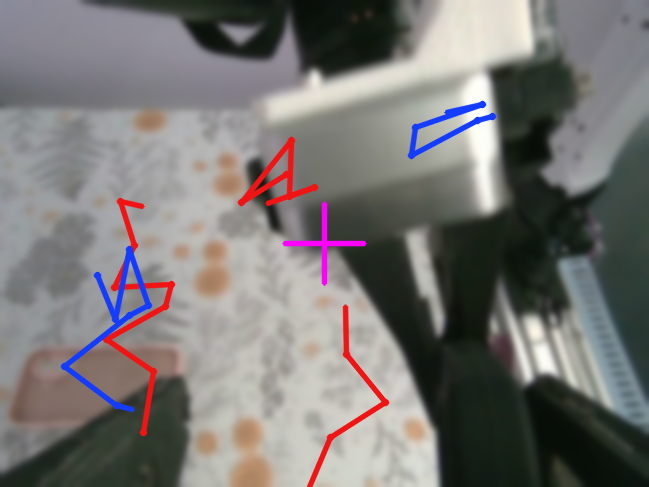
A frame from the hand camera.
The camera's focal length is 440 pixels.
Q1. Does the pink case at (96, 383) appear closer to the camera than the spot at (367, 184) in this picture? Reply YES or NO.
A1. NO.

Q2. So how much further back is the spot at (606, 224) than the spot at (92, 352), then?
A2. About 0.120 m.

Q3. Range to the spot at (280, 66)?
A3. Around 0.675 m.

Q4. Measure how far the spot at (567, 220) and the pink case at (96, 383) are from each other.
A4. They're about 0.508 m apart.

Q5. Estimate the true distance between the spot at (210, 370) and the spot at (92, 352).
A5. I get 0.122 m.

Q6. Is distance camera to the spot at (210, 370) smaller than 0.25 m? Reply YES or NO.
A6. NO.

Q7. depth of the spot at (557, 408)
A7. About 0.075 m from the camera.

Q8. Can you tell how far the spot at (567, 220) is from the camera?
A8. Approximately 0.448 m.

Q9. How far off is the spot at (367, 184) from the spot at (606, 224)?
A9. ~0.632 m

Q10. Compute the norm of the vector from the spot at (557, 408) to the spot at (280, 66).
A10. My estimate is 0.679 m.

